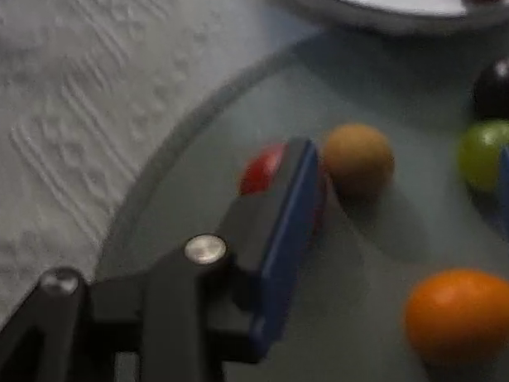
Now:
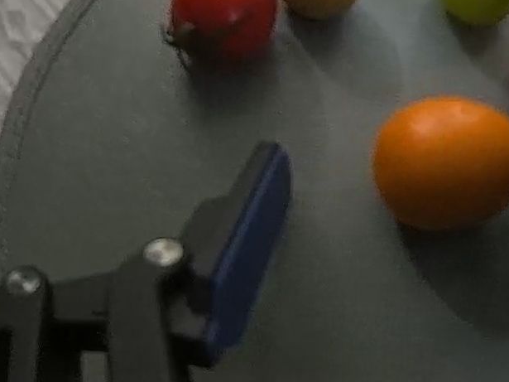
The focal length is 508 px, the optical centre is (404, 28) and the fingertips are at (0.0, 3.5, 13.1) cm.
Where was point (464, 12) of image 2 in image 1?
[483, 186]
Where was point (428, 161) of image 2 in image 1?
[448, 312]
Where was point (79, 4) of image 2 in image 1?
[154, 170]
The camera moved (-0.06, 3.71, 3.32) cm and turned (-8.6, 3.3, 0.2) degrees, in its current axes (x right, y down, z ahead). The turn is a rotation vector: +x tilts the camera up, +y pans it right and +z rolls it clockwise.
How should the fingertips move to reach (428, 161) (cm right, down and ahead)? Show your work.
Same point in image 1: (448, 312)
Lens distortion: too large to triangulate
Depth by eye ~ 10.7 cm
Right of the camera = (x - centre x) * depth / focal length = (428 - 404) * 10.7 / 508 = 0.5 cm
Down from the camera = (y - centre y) * depth / focal length = (161 - 28) * 10.7 / 508 = 2.8 cm
Offset = (right, down, depth) - fingertips = (0.5, 2.8, 10.7) - (0.0, 3.5, 13.1) = (0.5, -0.7, -2.4) cm
If I closed now, would that point be between the fingertips? maybe
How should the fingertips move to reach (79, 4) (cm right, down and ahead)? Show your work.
Same point in image 1: (154, 170)
Lens distortion: too large to triangulate
Depth by eye ~ 14.1 cm
Right of the camera ~ -10.6 cm
Down from the camera ~ -0.8 cm
Offset = (right, down, depth) - fingertips = (-10.6, -0.8, 14.1) - (0.0, 3.5, 13.1) = (-10.6, -4.3, 1.0) cm
If I closed now, would that point be between the fingertips? no
